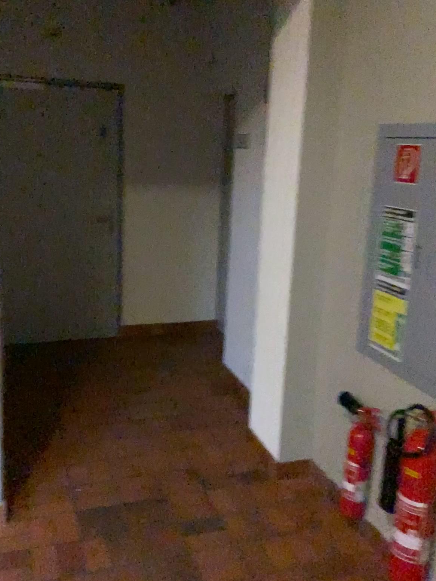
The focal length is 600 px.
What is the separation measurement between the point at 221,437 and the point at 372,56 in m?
2.13

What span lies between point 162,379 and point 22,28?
2.71 meters

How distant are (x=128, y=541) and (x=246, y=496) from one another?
61 centimetres

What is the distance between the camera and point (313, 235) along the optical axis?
278 cm

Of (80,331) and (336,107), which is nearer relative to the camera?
(336,107)

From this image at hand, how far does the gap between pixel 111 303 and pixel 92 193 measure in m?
0.92

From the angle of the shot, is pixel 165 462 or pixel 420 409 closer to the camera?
pixel 420 409

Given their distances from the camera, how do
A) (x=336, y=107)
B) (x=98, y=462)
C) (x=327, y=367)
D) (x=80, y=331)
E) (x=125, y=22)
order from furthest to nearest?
(x=80, y=331) > (x=125, y=22) > (x=98, y=462) > (x=327, y=367) > (x=336, y=107)

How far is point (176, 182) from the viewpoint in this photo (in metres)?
4.91

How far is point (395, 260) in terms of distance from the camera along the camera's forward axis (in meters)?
2.35

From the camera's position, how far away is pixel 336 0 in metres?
2.55

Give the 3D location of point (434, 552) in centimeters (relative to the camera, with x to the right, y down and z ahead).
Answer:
(78, 94, 219)

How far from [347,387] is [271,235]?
803mm

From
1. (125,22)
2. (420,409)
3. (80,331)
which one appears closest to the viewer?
(420,409)

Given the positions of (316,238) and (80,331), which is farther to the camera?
(80,331)

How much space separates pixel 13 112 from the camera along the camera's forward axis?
438cm

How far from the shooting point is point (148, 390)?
3995 mm

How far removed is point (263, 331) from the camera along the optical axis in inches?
122

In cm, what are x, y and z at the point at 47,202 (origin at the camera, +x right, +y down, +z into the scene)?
(-133, -69, 462)

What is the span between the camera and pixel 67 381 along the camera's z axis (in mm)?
4069

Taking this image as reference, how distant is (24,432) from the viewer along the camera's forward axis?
11.0 ft

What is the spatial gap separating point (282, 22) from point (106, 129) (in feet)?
7.02

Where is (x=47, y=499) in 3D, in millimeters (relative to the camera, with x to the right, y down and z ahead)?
(-778, 953, 2764)
